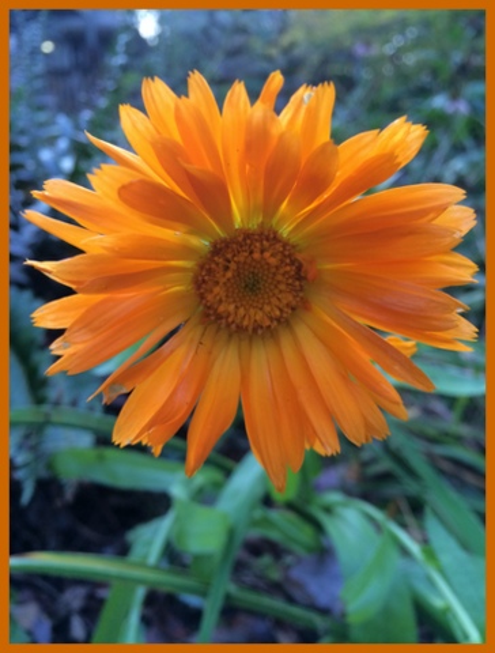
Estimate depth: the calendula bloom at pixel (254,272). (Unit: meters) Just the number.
0.174
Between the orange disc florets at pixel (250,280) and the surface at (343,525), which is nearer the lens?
orange disc florets at pixel (250,280)
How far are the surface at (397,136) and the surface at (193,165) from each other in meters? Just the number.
0.033
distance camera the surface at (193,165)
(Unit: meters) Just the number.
0.154
